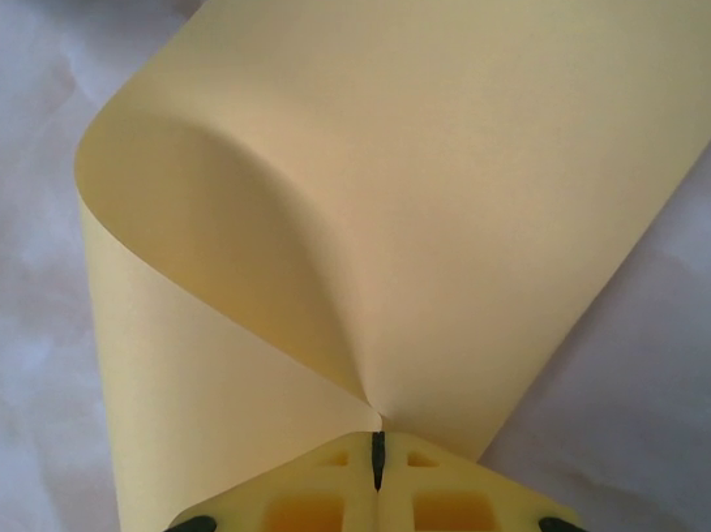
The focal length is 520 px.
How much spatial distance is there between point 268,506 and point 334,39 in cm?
8.2

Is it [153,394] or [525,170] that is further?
[153,394]

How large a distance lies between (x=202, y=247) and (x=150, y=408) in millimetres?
36

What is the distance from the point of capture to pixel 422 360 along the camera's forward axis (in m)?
0.09

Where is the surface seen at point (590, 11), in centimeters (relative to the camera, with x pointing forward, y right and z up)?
(8.5, 4.0, 4.3)

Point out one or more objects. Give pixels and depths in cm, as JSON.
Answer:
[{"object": "paper", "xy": [455, 184], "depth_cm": 9.0}]

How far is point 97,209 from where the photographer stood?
112 millimetres

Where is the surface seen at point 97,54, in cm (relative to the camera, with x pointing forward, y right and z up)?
(12.2, -6.1, 5.0)

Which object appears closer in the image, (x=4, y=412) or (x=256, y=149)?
(x=256, y=149)

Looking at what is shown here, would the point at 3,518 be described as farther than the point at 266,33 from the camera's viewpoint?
Yes

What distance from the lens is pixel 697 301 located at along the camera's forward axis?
8.0 cm

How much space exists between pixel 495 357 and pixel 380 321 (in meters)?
0.02

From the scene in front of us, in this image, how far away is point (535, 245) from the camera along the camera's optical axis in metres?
0.09

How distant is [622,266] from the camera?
0.275 feet

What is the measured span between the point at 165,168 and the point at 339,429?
0.212ft

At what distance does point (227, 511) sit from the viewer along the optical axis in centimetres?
6.6

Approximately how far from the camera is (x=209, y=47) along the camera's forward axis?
0.11 m

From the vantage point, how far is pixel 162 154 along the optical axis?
11.0 centimetres
